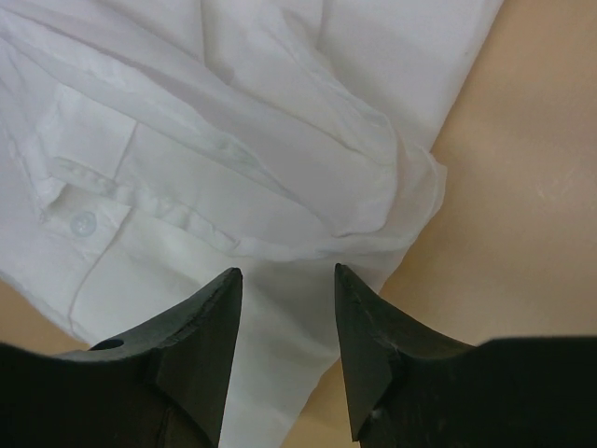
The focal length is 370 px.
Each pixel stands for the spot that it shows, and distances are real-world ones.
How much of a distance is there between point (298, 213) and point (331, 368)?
88 mm

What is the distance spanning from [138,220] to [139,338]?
0.348 ft

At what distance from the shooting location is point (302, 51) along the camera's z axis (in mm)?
143

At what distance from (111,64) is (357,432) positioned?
5.38 inches

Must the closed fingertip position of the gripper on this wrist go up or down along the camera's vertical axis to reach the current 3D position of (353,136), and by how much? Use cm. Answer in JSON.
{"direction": "up", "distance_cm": 5.3}

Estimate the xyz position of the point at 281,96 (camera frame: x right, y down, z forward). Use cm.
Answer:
(-0.8, -5.2, 14.9)

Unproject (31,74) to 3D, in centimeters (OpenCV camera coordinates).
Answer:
(-11.6, -6.4, 15.6)

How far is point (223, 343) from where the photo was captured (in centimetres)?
11.4

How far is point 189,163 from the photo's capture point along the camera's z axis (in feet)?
0.506

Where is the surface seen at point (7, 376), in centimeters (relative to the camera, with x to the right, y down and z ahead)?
(-2.9, 1.5, 3.6)

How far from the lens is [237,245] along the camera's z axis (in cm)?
15.6

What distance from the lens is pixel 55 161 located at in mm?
164

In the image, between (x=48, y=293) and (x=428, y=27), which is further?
(x=48, y=293)

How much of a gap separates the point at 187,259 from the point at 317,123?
86 millimetres

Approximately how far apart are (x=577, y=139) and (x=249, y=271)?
0.454 ft

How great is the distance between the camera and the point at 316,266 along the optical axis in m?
0.153

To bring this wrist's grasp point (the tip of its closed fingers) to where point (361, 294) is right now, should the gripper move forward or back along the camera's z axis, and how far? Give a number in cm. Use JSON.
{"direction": "back", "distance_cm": 4.3}

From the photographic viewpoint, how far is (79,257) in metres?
0.181

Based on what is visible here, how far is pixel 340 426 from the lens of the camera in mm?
198

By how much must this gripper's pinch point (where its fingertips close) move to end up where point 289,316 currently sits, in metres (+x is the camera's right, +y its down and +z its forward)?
(0.001, 0.023, 0.015)

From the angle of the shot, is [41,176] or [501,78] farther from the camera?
[41,176]

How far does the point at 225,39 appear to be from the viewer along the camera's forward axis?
15.4cm

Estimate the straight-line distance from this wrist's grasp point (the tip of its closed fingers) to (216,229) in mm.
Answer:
37

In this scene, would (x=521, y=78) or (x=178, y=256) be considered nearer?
(x=521, y=78)
